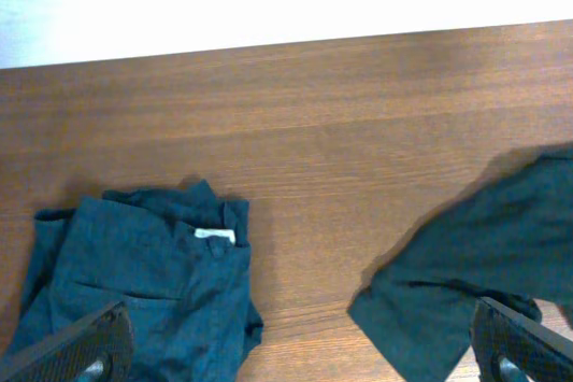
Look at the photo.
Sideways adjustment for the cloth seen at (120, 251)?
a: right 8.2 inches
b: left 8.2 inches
b
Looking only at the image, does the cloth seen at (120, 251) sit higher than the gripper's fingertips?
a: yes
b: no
a
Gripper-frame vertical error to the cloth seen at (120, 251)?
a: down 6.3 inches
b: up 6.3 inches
a
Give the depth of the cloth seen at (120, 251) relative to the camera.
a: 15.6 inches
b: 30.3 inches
a
